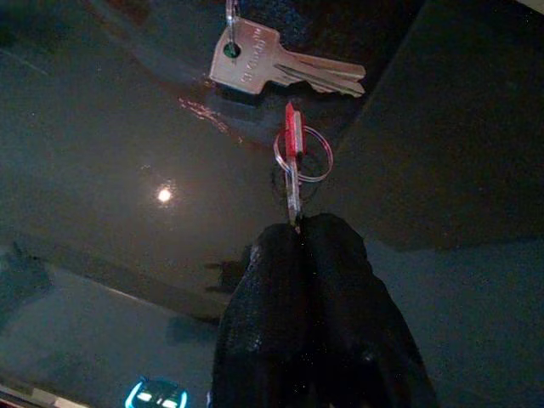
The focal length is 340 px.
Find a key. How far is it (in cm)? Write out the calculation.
Pixel: (261, 61)
Endpoints: (217, 46), (359, 96)
Size in pixels = √((359 - 217)² + (96 - 46)²) = 151 px
Real size ≈ 5.7 cm
Depth = focal length × real size / size in pixels = 340 × 5.7 / 151 = 12.8 cm
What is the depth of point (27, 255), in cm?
12.2
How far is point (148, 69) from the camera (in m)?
0.13
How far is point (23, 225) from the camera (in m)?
0.12
